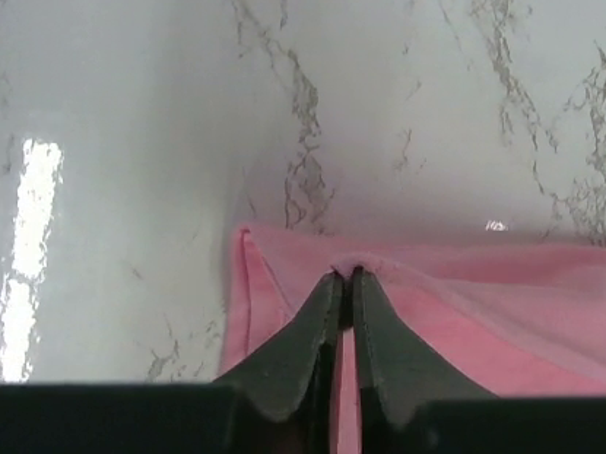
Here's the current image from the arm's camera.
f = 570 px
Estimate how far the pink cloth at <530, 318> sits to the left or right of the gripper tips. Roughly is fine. Right: 8 cm
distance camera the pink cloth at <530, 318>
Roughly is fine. Around 27 cm
